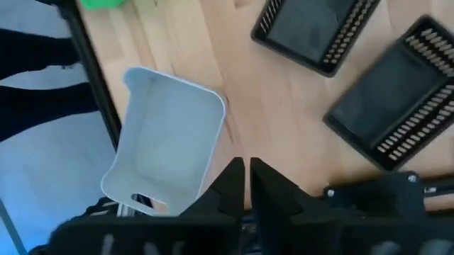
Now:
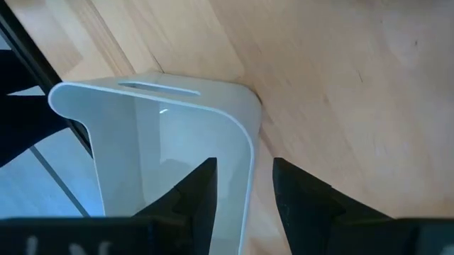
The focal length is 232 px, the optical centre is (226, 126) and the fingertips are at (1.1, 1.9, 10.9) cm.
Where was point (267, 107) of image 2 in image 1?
[230, 105]
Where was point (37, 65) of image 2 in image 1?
[90, 58]
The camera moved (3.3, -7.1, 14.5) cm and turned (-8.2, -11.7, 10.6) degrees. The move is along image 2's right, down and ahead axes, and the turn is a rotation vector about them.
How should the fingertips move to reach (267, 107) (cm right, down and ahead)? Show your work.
In image 1: (230, 105)
Lens distortion: small
Corrected for the turn = (230, 105) rotated by (8.2, 11.7, -10.6) degrees = (271, 65)
Disparity in y = 65 - 107 = -42 px
Pixels from centre = 65 - 126 = -61 px
Depth = (focal length * move down - pixels from centre * move ahead) / disparity = (232 * (-7.1) - (-61) * 14.5) / (-42) = (-1647.2 - (-884.5)) / (-42) = -762.7 / (-42) = 18.2 cm
Right of the camera = (x - centre x) * depth / focal length = (267 - 226) * 18.2 / 232 = 3.2 cm
Down from the camera = (y - centre y) * depth / focal length = (107 - 126) * 18.2 / 232 = -1.5 cm
From the fingertips = (right, down, depth) - fingertips = (3.2, -1.5, 18.2) - (1.1, 1.9, 10.9) = (2.1, -3.4, 7.3) cm
Would closing now pinch that exact spot? no
